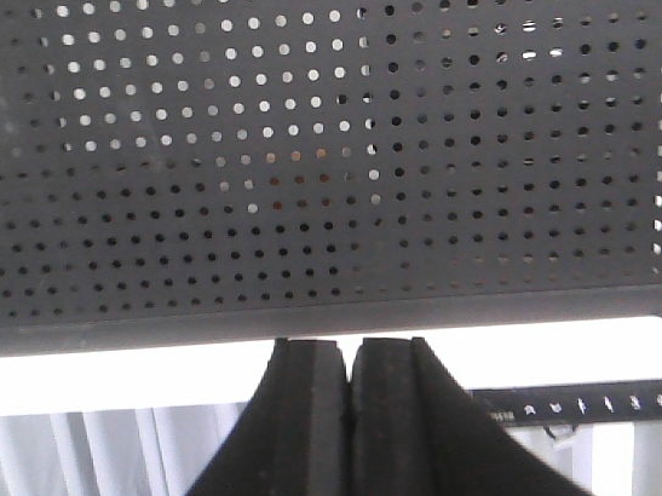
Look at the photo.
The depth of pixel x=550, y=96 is 35 centimetres.
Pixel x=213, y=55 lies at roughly 35 centimetres from the camera.
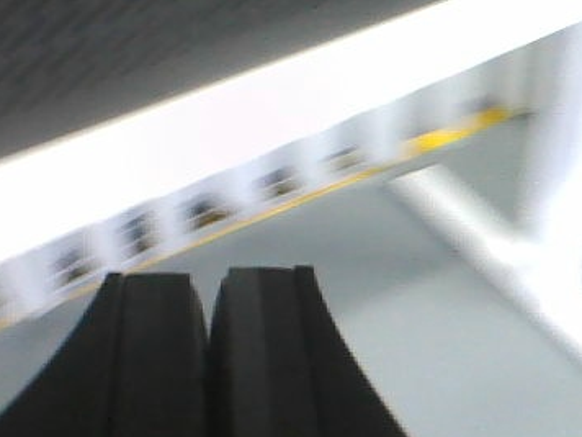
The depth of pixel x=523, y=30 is 46 centimetres.
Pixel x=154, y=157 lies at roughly 38 centimetres from the camera.
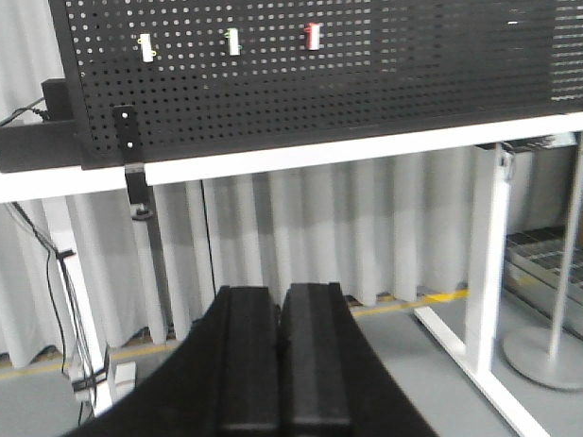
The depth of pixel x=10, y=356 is 153 centimetres.
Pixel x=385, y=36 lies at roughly 75 centimetres from the camera.
